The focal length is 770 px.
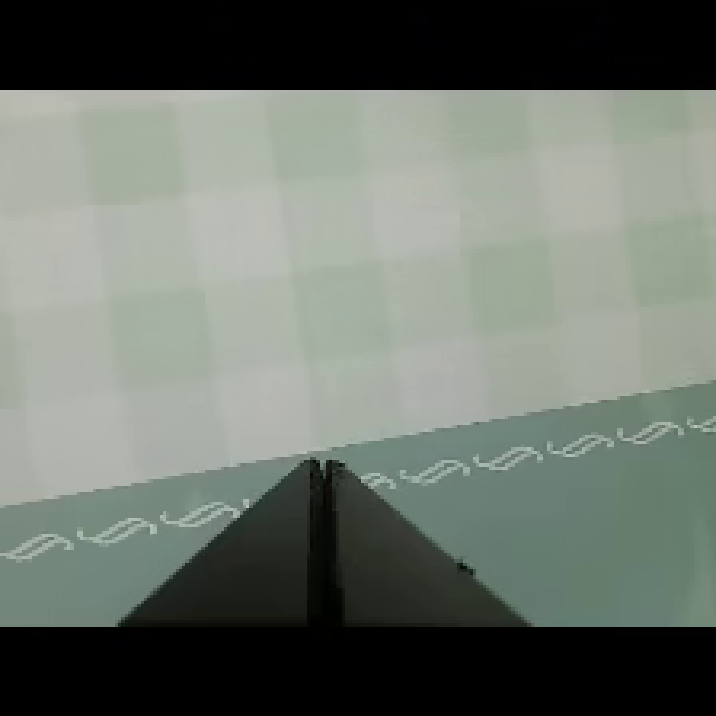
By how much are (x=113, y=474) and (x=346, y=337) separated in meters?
0.115

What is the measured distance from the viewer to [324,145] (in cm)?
33.6

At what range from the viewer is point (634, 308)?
1.164 feet

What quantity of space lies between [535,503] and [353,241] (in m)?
0.144

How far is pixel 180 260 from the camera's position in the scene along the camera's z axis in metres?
0.327

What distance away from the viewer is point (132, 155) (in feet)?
1.061

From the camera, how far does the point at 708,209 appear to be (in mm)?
360

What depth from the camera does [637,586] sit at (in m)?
0.354

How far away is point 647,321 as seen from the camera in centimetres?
35.6

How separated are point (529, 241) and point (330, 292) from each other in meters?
0.094

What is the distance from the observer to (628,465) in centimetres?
35.4

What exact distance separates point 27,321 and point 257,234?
0.102 m

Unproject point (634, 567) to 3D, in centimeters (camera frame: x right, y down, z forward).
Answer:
(13.9, 9.1, 35.4)

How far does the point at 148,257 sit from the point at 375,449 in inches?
5.03

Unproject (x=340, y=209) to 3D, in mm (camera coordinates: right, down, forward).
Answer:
(3, -71, 336)

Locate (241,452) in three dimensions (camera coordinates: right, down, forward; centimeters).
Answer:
(-4.0, 3.5, 33.0)

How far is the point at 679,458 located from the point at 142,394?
24.6 cm

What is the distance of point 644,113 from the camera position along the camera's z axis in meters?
0.357
